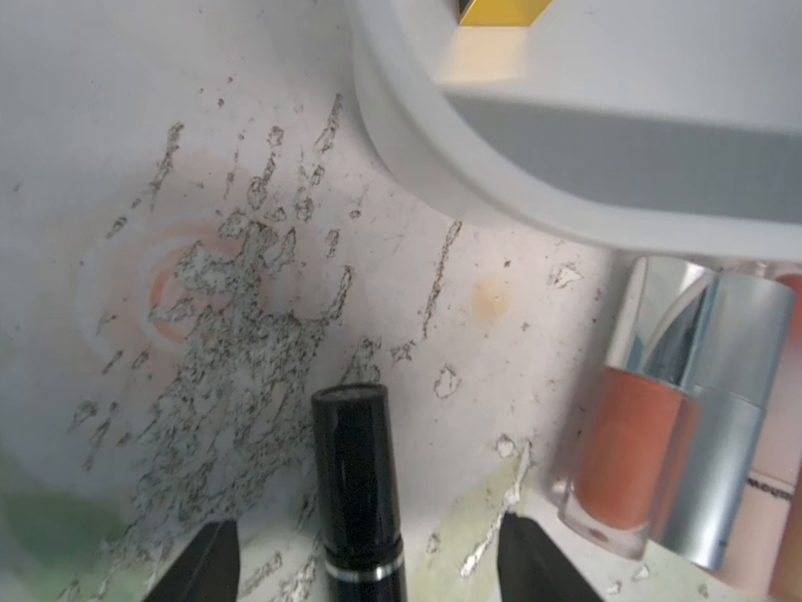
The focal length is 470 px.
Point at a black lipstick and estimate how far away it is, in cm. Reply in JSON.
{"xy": [355, 464], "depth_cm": 11.4}
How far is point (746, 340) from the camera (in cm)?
13.2
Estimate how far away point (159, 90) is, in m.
0.127
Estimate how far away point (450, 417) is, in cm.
13.6
